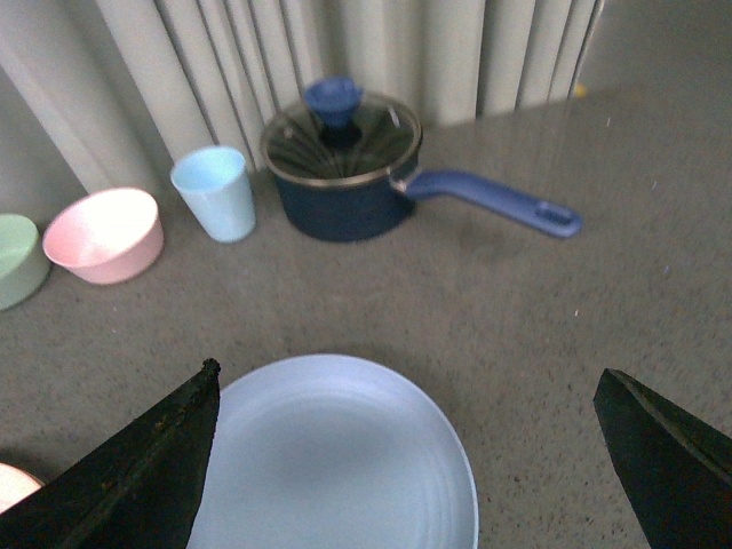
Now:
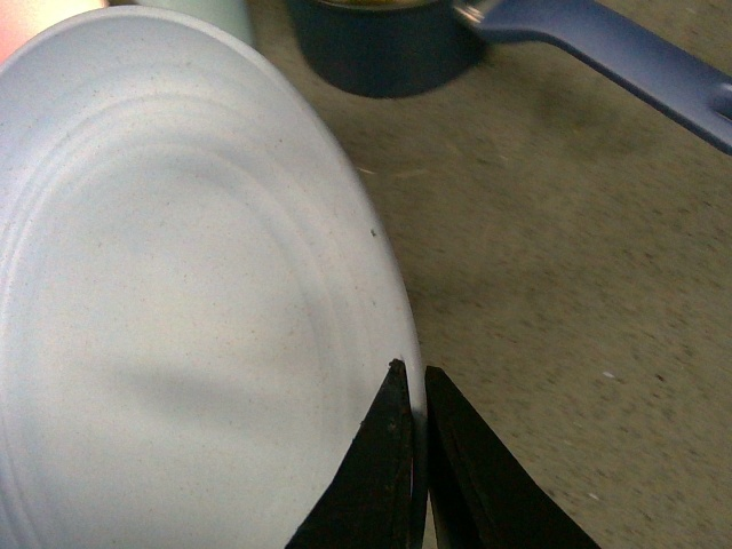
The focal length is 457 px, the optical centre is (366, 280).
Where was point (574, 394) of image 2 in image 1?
[516, 408]
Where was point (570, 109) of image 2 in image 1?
[473, 235]
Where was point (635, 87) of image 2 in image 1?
[498, 211]
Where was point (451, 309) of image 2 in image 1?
[420, 367]
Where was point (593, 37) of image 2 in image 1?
[470, 189]
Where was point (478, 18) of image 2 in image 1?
[404, 187]
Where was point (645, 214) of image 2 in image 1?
[535, 290]
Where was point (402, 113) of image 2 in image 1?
[364, 250]
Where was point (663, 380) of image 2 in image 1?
[572, 389]
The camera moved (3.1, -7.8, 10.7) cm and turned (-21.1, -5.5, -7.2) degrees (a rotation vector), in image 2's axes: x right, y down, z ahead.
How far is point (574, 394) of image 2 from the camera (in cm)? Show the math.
Same point in image 1: (516, 408)
Lens distortion: small
Corrected for the turn = (516, 408) rotated by (21.1, 5.5, 7.2) degrees = (552, 258)
Parallax in y = 258 - 394 = -136 px
Pixels from centre = 258 - 280 = -22 px
Depth = (focal length × move down - pixels from centre × move ahead) / parallax = (457 × (-7.8) - (-22) × 10.7) / (-136) = (-3564.6 - (-235.4)) / (-136) = -3329.2 / (-136) = 24.5 cm
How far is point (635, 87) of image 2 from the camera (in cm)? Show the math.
Same point in image 1: (498, 211)
Lens distortion: small
Corrected for the turn = (498, 211) rotated by (21.1, 5.5, 7.2) degrees = (590, 38)
Parallax in y = 38 - 87 = -49 px
Pixels from centre = 38 - 280 = -242 px
Depth = (focal length × move down - pixels from centre × move ahead) / parallax = (457 × (-7.8) - (-242) × 10.7) / (-49) = (-3564.6 - (-2589.4)) / (-49) = -975.2 / (-49) = 19.9 cm
